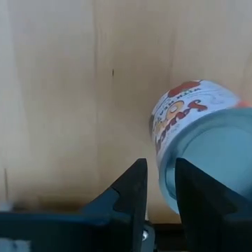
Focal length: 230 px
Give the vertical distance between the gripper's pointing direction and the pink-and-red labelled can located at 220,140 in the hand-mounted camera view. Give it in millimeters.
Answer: 11 millimetres up
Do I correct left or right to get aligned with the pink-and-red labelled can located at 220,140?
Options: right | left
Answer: right
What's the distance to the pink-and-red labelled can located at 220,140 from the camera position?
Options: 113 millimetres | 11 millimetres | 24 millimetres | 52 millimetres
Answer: 113 millimetres
